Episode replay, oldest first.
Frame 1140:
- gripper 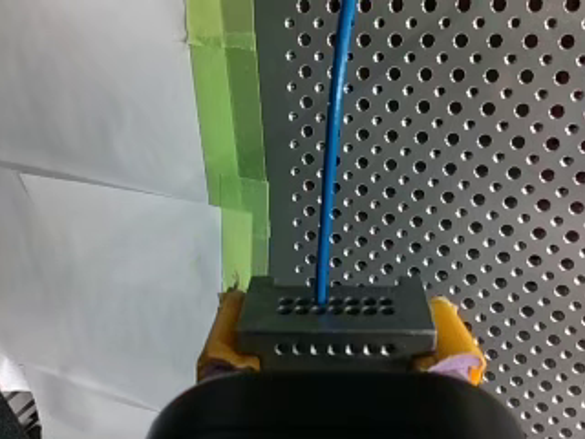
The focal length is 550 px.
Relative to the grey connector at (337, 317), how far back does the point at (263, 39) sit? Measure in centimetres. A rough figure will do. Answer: 26
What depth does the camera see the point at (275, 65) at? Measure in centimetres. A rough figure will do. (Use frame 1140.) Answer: 38
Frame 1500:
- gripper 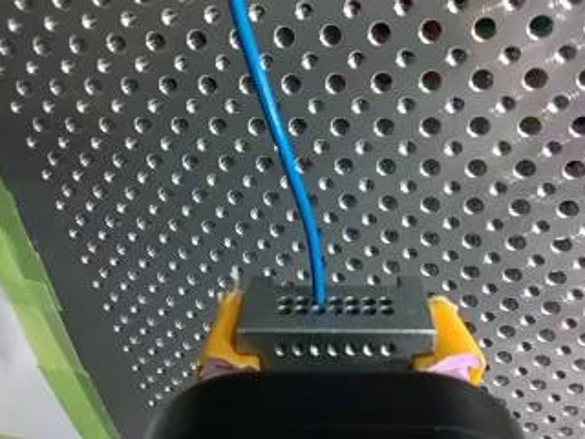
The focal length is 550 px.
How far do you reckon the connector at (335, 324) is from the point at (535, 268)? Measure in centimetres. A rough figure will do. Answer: 19
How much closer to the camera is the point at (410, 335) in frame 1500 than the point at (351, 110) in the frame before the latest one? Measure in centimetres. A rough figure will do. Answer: 26
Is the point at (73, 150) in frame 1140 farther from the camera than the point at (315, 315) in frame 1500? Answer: Yes
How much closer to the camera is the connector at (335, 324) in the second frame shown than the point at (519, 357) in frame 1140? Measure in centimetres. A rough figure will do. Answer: 29
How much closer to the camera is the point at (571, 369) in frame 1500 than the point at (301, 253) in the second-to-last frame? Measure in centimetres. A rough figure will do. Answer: 13
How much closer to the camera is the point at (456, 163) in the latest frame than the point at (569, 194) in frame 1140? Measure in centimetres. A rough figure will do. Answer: 10
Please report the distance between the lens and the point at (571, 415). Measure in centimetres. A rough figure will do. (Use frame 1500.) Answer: 32
